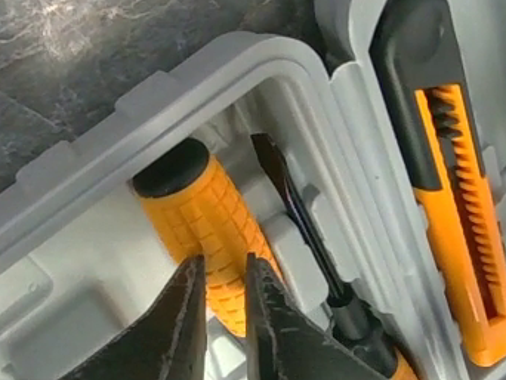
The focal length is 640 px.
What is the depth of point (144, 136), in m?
0.126
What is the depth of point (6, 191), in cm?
13.3
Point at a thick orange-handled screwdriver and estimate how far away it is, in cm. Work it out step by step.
Position in the image: (194, 207)
Edge pixels: (178, 262), (251, 213)
Size in pixels = √((251 - 178)² + (262 - 213)²) = 88 px
Actual size ≈ 2.0 cm
Depth = focal length × actual size / size in pixels = 640 × 2.0 / 88 = 14.5 cm
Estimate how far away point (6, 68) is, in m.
0.131
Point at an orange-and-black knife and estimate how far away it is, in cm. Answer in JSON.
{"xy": [417, 59], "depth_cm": 15.6}
